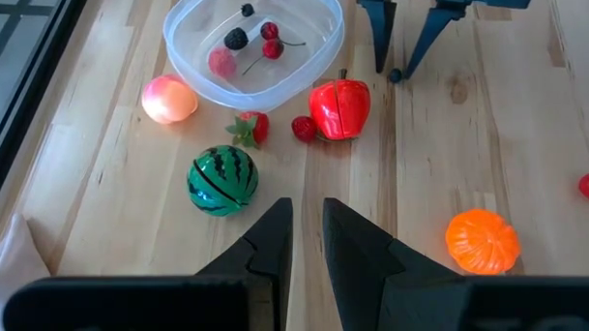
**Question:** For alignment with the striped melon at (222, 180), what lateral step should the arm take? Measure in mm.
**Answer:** Around 60 mm to the left.

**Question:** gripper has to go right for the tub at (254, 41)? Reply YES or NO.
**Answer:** NO

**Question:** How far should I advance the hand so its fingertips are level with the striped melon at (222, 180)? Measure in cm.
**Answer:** About 13.3 cm along the axis.

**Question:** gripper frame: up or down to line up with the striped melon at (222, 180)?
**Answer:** Go down.

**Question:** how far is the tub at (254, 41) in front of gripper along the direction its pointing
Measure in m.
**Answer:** Close to 0.300 m.

